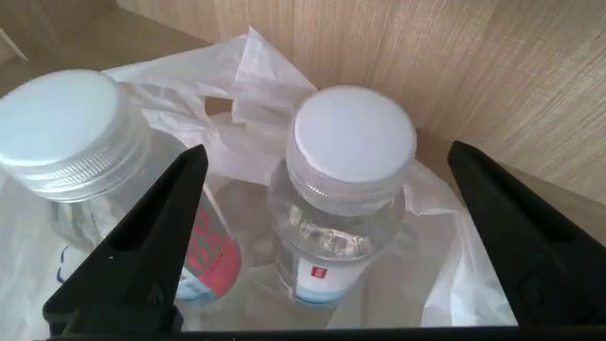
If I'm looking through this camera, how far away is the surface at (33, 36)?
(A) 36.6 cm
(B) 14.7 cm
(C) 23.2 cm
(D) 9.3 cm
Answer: (A)
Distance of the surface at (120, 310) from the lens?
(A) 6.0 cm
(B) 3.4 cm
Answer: (A)
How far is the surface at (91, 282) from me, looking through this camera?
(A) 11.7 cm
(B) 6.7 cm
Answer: (B)
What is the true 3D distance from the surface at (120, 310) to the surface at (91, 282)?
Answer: 1.2 cm.
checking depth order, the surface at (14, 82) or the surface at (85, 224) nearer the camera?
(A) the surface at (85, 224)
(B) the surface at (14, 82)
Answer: (A)
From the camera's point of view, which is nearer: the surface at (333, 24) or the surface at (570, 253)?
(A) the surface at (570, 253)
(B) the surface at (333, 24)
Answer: (A)
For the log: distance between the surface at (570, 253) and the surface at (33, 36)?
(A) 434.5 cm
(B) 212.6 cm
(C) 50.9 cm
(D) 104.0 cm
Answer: (C)
